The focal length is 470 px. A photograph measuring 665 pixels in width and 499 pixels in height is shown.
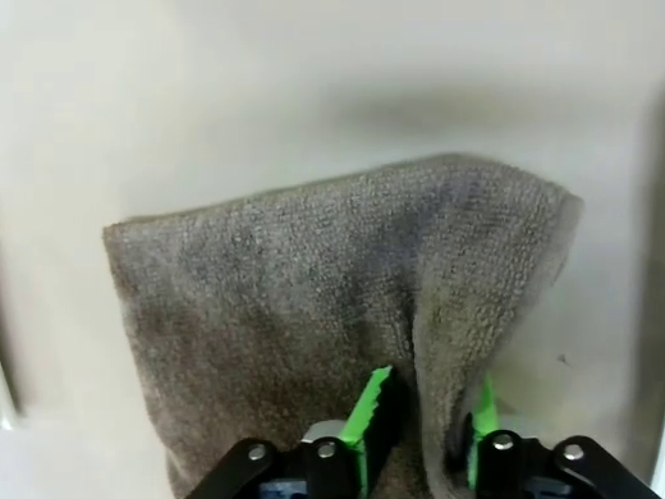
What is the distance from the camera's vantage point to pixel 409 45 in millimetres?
134

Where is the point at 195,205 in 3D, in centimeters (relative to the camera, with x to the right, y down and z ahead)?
(-4.7, -1.5, 15.5)

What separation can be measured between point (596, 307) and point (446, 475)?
2.82 inches

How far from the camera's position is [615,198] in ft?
0.421

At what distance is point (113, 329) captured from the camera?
0.170 m

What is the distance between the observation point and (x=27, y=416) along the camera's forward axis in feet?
0.628

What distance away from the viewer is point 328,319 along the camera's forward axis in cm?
14.5

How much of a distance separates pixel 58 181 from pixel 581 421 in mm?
218

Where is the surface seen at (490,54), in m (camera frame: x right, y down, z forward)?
(0.048, -0.060, 0.130)

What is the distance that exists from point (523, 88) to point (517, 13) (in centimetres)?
2.5

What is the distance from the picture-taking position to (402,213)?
5.32 inches

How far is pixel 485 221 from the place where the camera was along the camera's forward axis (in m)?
0.125

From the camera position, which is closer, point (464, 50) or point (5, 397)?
point (464, 50)

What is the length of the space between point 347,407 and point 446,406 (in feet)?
0.124

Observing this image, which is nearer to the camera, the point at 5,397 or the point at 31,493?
the point at 5,397

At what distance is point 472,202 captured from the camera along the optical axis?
12.7 cm

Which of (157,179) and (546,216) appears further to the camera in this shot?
(157,179)

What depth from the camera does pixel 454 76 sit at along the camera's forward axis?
133mm

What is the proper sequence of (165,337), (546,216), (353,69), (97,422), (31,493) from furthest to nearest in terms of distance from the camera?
(31,493) > (97,422) > (165,337) > (353,69) > (546,216)

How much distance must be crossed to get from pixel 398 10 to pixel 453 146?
47 millimetres

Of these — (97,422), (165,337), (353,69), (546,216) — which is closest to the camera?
(546,216)

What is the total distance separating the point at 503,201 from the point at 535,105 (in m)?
0.035

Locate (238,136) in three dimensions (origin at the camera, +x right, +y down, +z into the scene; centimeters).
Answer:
(-3.1, -3.7, 14.8)
